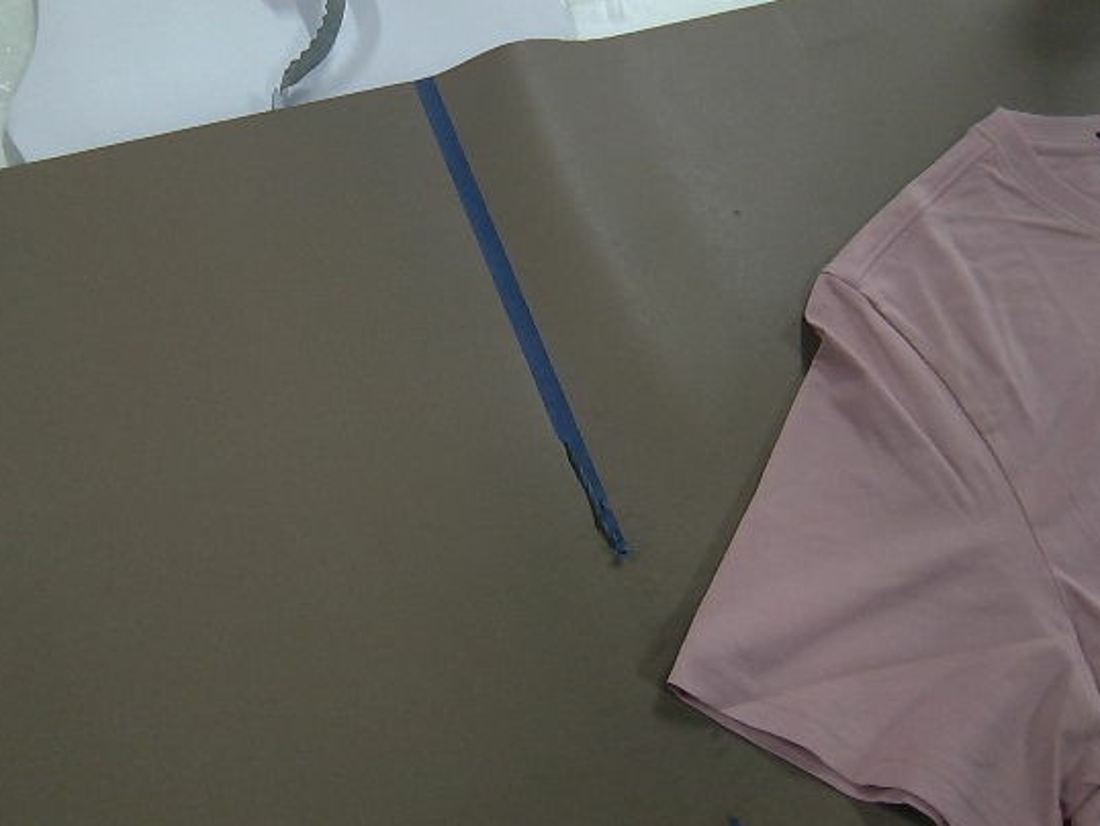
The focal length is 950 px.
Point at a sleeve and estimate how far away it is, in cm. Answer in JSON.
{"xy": [876, 636], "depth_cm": 38.9}
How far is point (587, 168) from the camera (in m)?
0.46
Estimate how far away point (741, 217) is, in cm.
45.9
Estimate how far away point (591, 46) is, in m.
0.49
